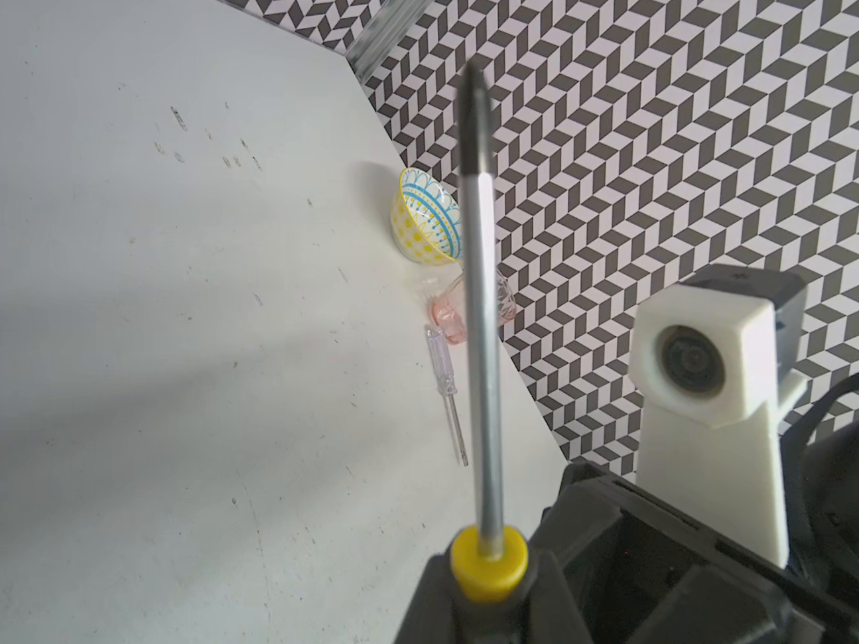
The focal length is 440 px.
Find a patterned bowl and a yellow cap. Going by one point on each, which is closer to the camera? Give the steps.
Patterned bowl: pixel (426, 203), depth ≈ 56.3 cm
Yellow cap: pixel (487, 578), depth ≈ 7.9 cm
Compare the depths: 7.9 < 56.3
Closer to the camera: yellow cap
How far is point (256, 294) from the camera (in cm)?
35.0
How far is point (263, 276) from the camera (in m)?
0.365
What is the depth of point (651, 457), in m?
0.163
